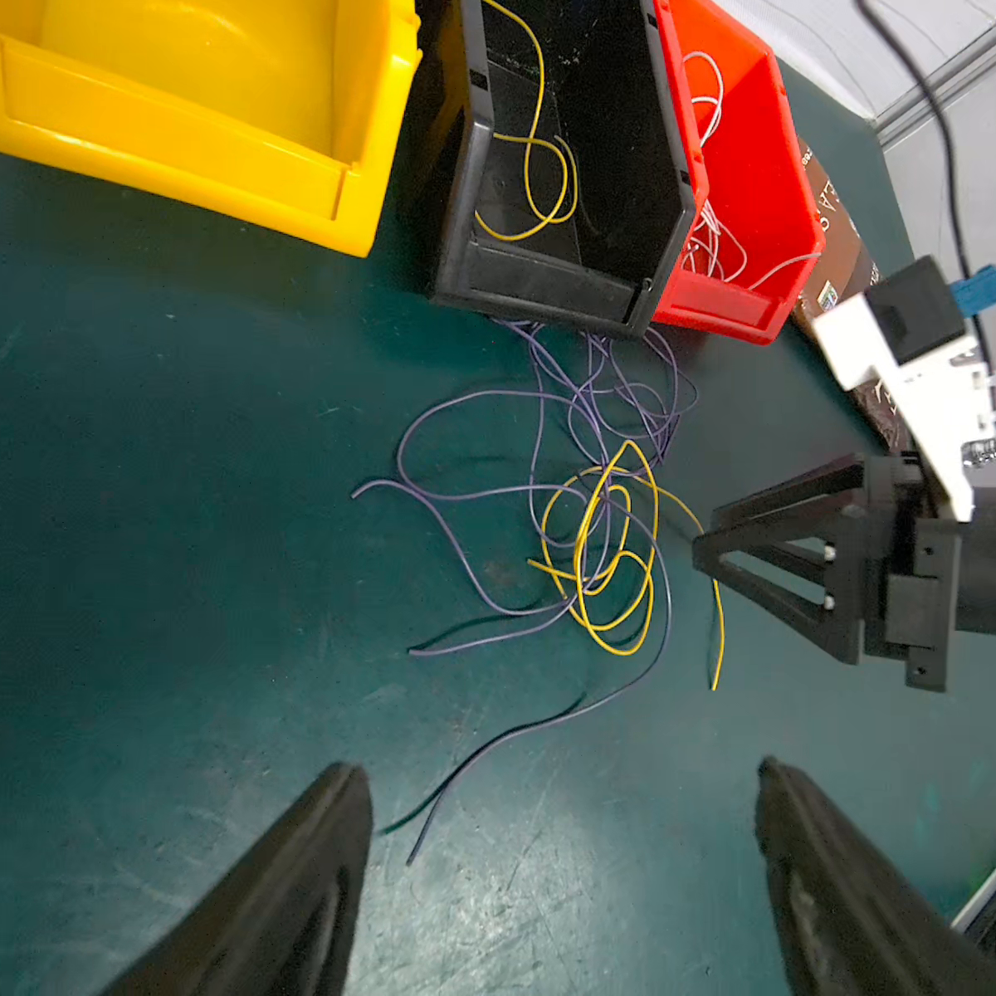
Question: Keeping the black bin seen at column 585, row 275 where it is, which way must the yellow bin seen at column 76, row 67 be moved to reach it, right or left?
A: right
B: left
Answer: A

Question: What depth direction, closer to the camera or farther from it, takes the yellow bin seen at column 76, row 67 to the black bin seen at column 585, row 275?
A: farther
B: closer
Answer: A

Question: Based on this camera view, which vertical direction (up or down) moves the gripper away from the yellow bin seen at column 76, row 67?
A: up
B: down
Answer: B

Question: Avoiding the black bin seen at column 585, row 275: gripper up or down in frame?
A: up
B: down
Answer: B

